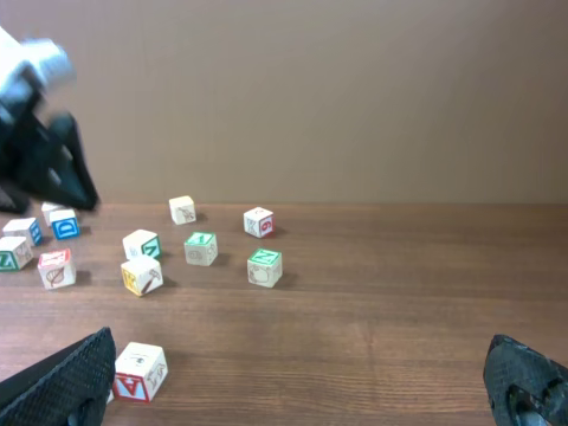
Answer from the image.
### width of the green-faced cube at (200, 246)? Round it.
Looks like 4 centimeters.

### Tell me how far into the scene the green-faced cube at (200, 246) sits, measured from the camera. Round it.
Around 46 centimeters.

